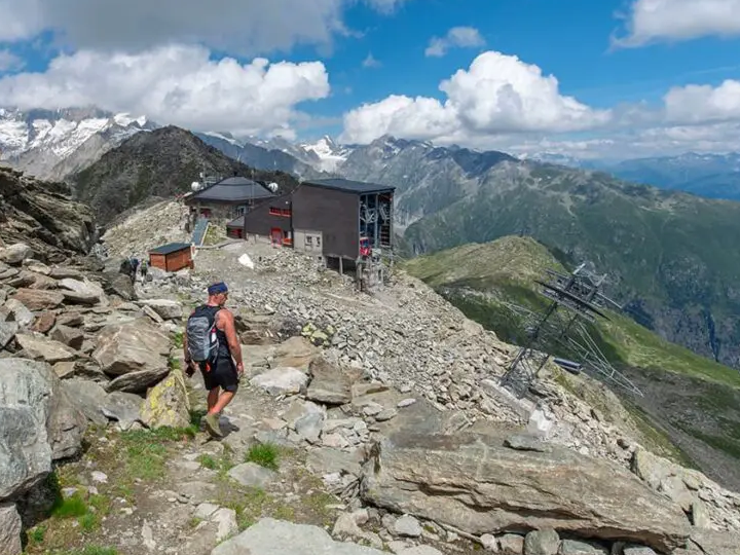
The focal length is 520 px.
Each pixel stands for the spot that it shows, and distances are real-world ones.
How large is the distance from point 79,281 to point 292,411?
371 inches

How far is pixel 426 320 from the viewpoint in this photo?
164 ft

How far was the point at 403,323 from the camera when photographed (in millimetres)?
45107

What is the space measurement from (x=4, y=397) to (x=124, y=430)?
12.7ft

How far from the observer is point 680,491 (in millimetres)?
16476

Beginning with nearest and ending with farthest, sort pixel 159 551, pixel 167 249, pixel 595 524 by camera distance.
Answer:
1. pixel 159 551
2. pixel 595 524
3. pixel 167 249

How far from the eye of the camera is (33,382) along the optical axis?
7900 mm

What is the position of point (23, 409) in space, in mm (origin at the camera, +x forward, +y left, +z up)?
(7273, 5281, -2022)

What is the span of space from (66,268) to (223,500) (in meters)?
13.8

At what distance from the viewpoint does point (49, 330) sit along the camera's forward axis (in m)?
13.1

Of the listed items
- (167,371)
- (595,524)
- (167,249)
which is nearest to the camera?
(595,524)

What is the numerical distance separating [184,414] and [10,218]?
56.2 ft

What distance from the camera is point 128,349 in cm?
1290

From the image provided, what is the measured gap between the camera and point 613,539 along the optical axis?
384 inches

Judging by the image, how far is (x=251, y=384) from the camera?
16.0 meters

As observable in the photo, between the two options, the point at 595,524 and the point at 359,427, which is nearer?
the point at 595,524

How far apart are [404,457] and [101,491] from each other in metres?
5.48

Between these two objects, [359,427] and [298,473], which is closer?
[298,473]

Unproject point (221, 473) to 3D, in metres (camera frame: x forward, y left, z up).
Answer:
(10.08, 2.96, -3.79)

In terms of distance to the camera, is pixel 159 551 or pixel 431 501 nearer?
pixel 159 551

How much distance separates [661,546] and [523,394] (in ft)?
103

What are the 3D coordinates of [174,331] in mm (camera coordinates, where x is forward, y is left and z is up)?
(18384, 7276, -1980)

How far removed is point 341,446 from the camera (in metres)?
13.1
